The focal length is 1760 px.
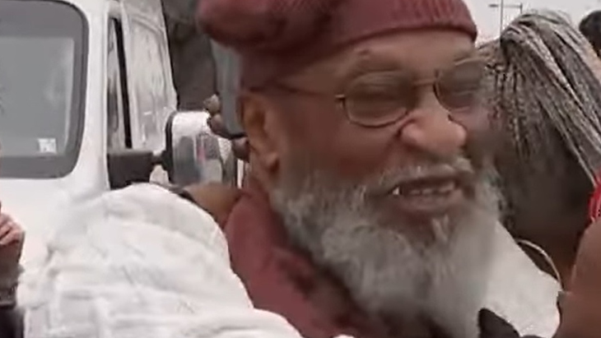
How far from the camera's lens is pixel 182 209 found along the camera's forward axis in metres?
1.59

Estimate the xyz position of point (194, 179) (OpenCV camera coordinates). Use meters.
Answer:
(-0.44, 0.04, 7.37)

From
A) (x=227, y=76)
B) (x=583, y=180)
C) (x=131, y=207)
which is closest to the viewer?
(x=131, y=207)

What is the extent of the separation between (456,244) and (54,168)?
4946 mm

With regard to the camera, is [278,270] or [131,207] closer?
[131,207]

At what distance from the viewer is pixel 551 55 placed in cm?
288

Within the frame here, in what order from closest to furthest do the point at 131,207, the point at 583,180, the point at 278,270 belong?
the point at 131,207
the point at 278,270
the point at 583,180

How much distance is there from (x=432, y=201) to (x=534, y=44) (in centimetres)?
107

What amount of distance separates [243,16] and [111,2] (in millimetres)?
6334

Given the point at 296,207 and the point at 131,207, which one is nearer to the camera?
the point at 131,207

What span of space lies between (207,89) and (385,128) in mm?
19571

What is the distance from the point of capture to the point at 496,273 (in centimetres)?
218

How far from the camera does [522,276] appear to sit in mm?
2326

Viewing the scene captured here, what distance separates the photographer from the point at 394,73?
1.87 m

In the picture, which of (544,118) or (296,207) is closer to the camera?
(296,207)

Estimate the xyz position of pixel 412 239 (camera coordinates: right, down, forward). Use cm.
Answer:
(12, 8, 189)

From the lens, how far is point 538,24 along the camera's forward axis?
2935mm

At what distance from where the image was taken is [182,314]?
4.73ft

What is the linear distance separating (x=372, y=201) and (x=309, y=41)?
0.18 meters

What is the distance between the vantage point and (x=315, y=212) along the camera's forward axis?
188cm

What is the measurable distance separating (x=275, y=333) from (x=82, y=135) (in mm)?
5609

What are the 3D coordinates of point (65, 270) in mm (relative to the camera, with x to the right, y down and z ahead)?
(-202, 88, 1524)

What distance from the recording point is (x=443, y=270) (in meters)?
1.89
